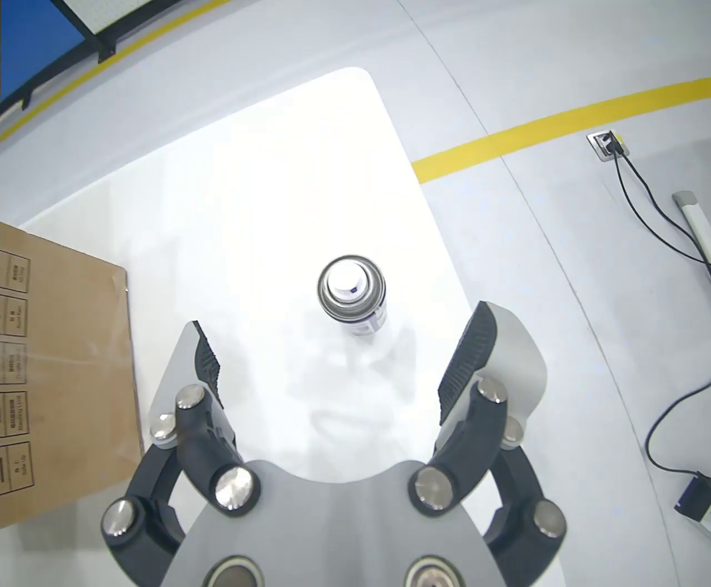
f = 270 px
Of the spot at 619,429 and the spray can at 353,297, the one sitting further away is the spot at 619,429.
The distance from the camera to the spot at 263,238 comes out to 29.8 centimeters.
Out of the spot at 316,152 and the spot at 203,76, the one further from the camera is the spot at 203,76.
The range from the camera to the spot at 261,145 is 32.2 centimeters.
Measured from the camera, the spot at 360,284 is 15.4 centimeters away.
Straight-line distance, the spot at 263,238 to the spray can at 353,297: 17.9 centimeters.
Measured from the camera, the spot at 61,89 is 157.9 centimeters away.
